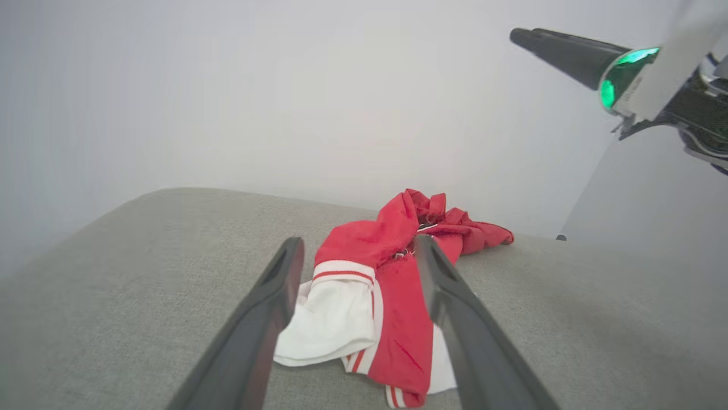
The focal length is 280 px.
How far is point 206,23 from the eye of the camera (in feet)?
1.532

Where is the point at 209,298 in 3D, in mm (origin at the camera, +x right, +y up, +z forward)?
(-143, -94, 255)

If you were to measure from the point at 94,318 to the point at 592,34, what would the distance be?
803 millimetres

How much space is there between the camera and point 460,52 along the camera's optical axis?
512 millimetres

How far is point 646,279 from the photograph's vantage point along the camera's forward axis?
1.066ft

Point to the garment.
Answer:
(393,285)

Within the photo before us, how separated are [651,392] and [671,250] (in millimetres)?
492

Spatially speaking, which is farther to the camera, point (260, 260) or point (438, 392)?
point (260, 260)

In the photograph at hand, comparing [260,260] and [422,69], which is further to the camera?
[422,69]

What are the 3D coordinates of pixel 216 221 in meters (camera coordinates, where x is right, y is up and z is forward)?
(-0.188, -0.033, 0.358)

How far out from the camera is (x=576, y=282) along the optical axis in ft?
1.010

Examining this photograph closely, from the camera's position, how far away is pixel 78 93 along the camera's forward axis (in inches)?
20.37

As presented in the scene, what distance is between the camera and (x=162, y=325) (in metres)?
0.229

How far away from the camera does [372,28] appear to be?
48.4cm

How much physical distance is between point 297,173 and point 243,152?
0.124 metres

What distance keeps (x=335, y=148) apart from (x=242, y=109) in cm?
20.5

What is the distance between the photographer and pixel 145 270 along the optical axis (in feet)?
0.919

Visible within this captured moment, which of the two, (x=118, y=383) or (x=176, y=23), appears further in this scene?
(x=176, y=23)
